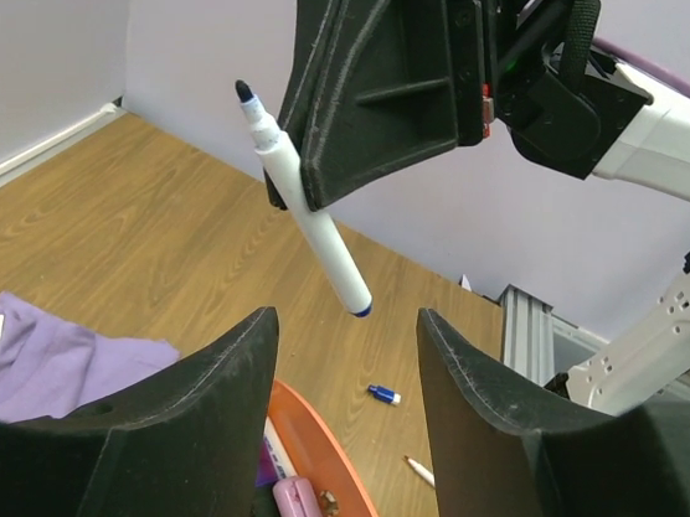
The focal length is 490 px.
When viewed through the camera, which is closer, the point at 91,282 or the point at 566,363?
the point at 91,282

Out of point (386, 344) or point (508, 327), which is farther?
point (508, 327)

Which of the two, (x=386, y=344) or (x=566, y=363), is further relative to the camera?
(x=566, y=363)

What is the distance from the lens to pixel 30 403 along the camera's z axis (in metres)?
0.433

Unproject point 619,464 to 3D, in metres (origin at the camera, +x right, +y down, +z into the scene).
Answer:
(0.021, 0.015, 0.035)

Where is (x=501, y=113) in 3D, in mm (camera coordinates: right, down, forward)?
(83, -76, 251)

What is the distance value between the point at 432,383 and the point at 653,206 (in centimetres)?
72.8

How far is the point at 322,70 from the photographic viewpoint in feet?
0.464

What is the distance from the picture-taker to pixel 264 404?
13.0cm

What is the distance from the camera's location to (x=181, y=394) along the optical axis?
0.084 m

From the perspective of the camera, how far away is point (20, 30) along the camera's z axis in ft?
1.894

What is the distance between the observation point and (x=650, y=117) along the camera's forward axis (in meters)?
0.263

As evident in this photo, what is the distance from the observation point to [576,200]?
716 millimetres

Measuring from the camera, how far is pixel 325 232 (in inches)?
5.46

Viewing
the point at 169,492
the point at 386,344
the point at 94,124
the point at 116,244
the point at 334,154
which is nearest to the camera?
the point at 169,492

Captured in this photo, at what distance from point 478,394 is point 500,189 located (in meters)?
0.708

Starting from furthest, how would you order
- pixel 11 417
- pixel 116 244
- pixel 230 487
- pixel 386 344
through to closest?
pixel 386 344 > pixel 116 244 > pixel 11 417 > pixel 230 487

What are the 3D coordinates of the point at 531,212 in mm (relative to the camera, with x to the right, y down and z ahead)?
(294, -72, 749)

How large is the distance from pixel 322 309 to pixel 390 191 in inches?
9.70

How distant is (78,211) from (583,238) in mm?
730

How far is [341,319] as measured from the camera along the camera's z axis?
0.672 metres

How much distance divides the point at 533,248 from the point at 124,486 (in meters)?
0.807

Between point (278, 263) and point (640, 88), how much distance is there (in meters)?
0.519
